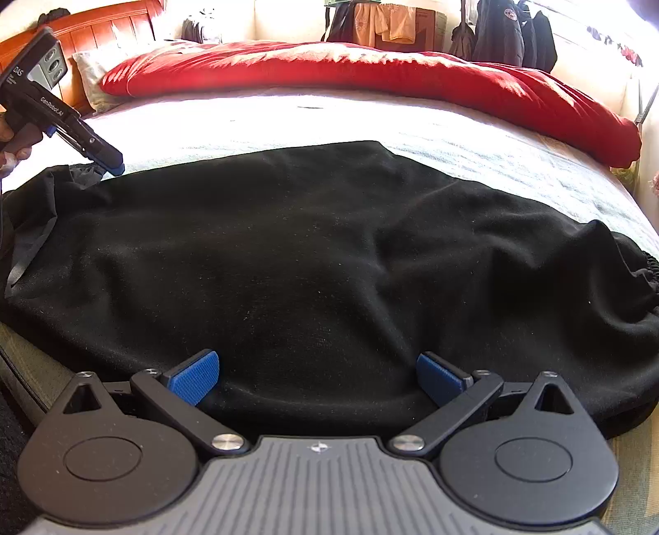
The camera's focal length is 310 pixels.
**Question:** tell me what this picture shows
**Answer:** a gripper with two jaws reaches toward a dark piece of clothing spread out on a bed, with a second hand-held gripper at the left and a rolled-up cover behind.

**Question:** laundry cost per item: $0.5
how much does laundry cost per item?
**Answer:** $0.5

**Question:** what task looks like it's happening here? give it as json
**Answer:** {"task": "handling or folding a piece of clothing on a bed"}

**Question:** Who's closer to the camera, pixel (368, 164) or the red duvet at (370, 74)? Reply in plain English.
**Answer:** It's pixel (368, 164).

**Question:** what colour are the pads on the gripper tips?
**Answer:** blue

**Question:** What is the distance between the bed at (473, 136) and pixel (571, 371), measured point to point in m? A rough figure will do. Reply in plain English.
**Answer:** Close to 0.41 m.

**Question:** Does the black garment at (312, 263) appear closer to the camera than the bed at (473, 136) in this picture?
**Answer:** yes

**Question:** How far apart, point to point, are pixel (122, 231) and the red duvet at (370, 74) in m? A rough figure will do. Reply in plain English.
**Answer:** 0.63 m

